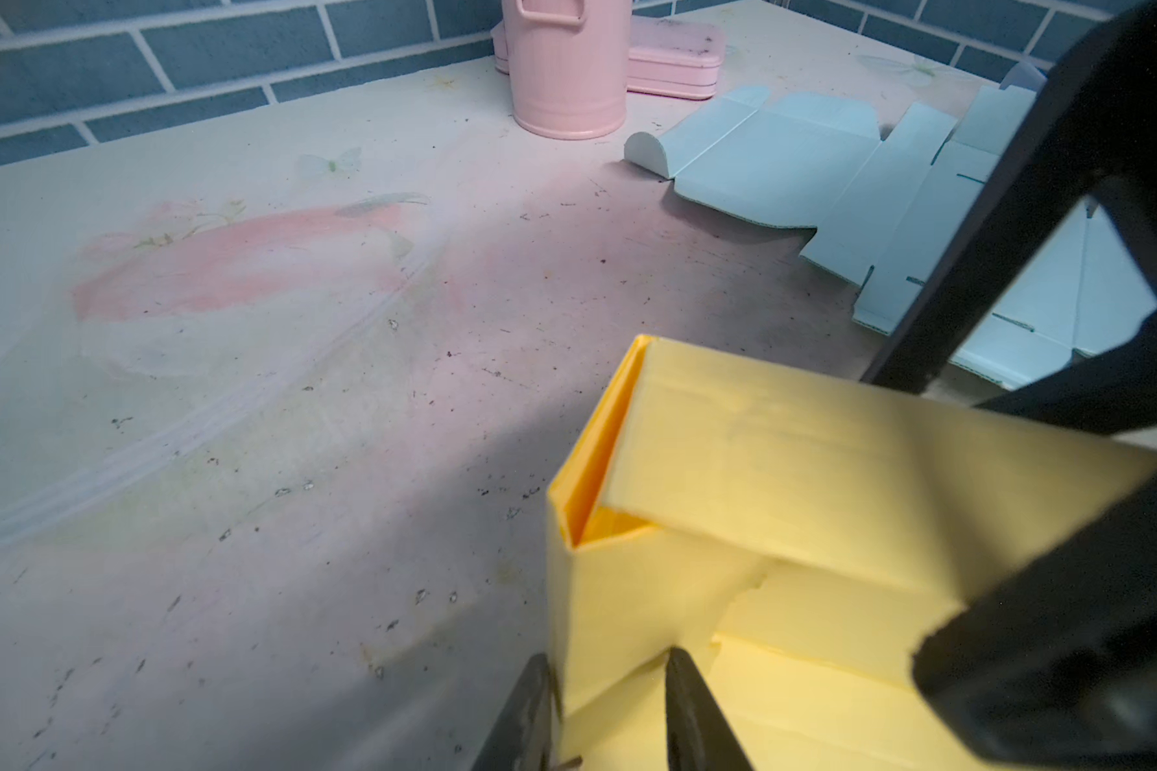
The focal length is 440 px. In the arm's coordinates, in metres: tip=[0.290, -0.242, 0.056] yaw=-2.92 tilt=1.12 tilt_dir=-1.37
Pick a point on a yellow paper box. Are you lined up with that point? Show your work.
Yellow paper box: at (720, 439)
Going straight down, the gripper lands at: (594, 703)
Error right in the picture ~ 0.016 m
Error up in the picture ~ 0.022 m
Picture right, in the arm's axes = (cos(yaw), sin(yaw)) = (cos(-2.92), sin(-2.92)) = (-0.976, -0.220)
Picture up, in the arm's axes = (-sin(yaw), cos(yaw)) = (0.220, -0.976)
Move = error right * picture right + error up * picture up = 0.016 * (-0.976, -0.220) + 0.022 * (0.220, -0.976) = (-0.011, -0.025) m
New position = tip + move = (0.290, -0.242) + (-0.011, -0.025) = (0.279, -0.267) m
Distance to move = sqrt((-0.011)**2 + (-0.025)**2) = 0.027 m
Lined up (within 0.02 m)? 0.027 >= 0.02, so no
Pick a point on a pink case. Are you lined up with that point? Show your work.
Pink case: at (676, 56)
Going straight down, the gripper lands at: (594, 703)
Error right in the picture ~ 0.064 m
Error up in the picture ~ 0.428 m
Picture right, in the arm's axes = (cos(yaw), sin(yaw)) = (cos(-2.92), sin(-2.92)) = (-0.976, -0.220)
Picture up, in the arm's axes = (-sin(yaw), cos(yaw)) = (0.220, -0.976)
Move = error right * picture right + error up * picture up = 0.064 * (-0.976, -0.220) + 0.428 * (0.220, -0.976) = (0.032, -0.432) m
New position = tip + move = (0.290, -0.242) + (0.032, -0.432) = (0.322, -0.674) m
Distance to move = sqrt(0.032**2 + (-0.432)**2) = 0.433 m
Lined up (within 0.02 m)? 0.433 >= 0.02, so no
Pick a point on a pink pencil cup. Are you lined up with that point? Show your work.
Pink pencil cup: at (568, 32)
Going straight down, the gripper lands at: (594, 703)
Error right in the picture ~ -0.023 m
Error up in the picture ~ 0.343 m
Picture right, in the arm's axes = (cos(yaw), sin(yaw)) = (cos(-2.92), sin(-2.92)) = (-0.976, -0.220)
Picture up, in the arm's axes = (-sin(yaw), cos(yaw)) = (0.220, -0.976)
Move = error right * picture right + error up * picture up = -0.023 * (-0.976, -0.220) + 0.343 * (0.220, -0.976) = (0.098, -0.330) m
New position = tip + move = (0.290, -0.242) + (0.098, -0.330) = (0.388, -0.572) m
Distance to move = sqrt(0.098**2 + (-0.330)**2) = 0.344 m
Lined up (within 0.02 m)? 0.344 >= 0.02, so no
